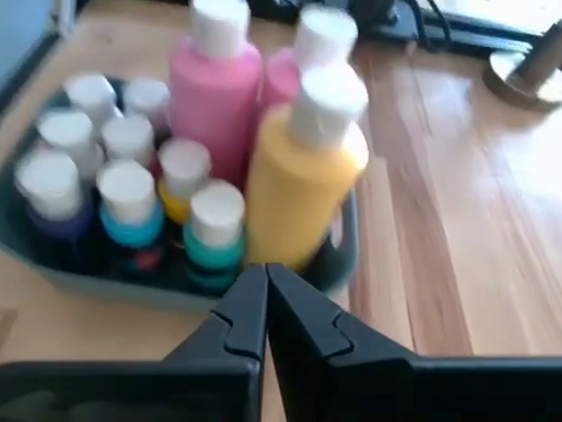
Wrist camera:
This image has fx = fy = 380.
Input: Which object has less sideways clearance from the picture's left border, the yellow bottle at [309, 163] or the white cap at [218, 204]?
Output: the white cap
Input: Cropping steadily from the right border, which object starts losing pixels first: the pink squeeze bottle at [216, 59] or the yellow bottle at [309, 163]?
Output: the yellow bottle
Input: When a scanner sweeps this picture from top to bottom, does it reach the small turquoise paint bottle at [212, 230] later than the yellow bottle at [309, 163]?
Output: yes
